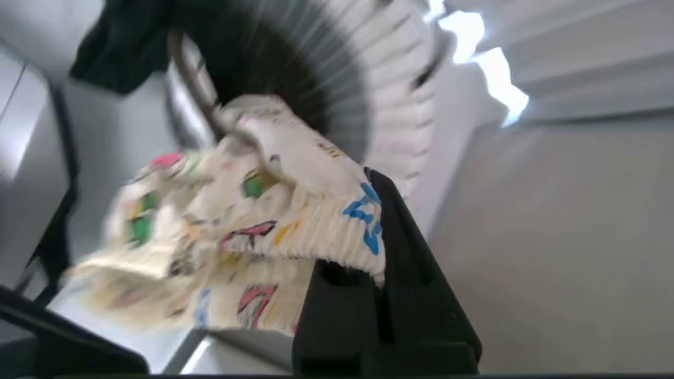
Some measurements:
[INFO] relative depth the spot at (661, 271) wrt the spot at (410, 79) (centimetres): 23.2
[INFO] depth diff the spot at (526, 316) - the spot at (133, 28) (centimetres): 56.2
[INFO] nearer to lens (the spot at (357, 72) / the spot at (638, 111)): spot at (357, 72)
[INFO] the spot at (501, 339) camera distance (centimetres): 89.2
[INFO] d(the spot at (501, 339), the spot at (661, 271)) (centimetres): 38.9
